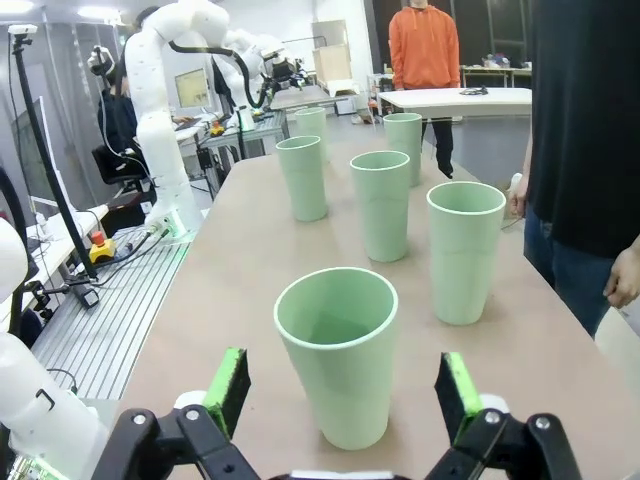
- camera proximity the spot at 368,387 vs the spot at 424,201: the spot at 368,387
- the spot at 218,252 or the spot at 463,385 in front: the spot at 463,385
- camera range to the spot at 311,455: 12.2in
- the spot at 247,196 z-depth: 39.6in
